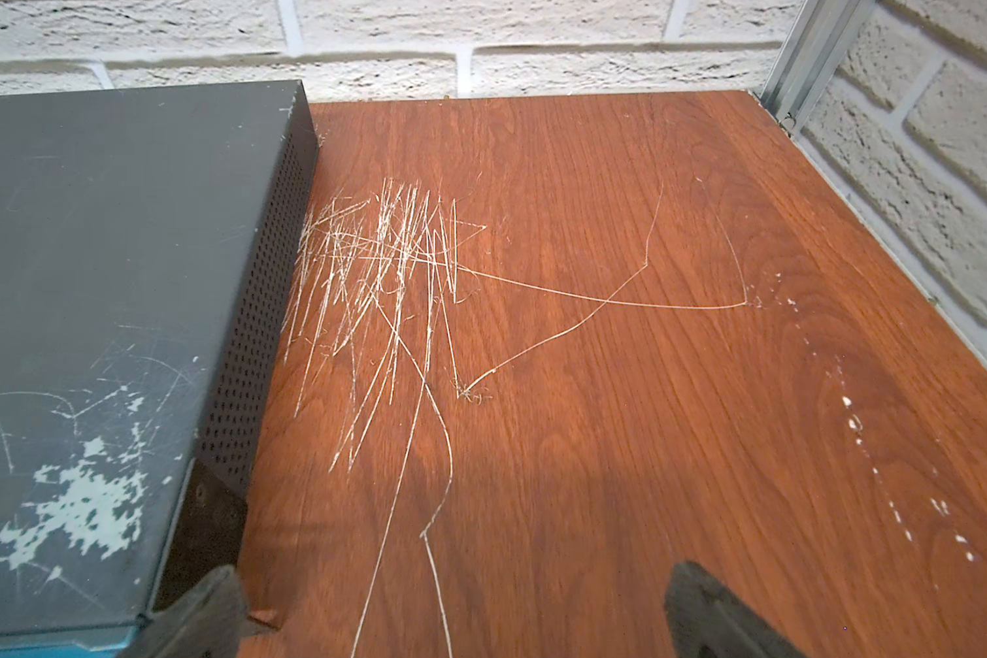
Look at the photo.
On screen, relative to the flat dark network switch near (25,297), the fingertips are lower.
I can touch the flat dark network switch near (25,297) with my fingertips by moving 191 millimetres to the left, 20 millimetres up and 112 millimetres forward.
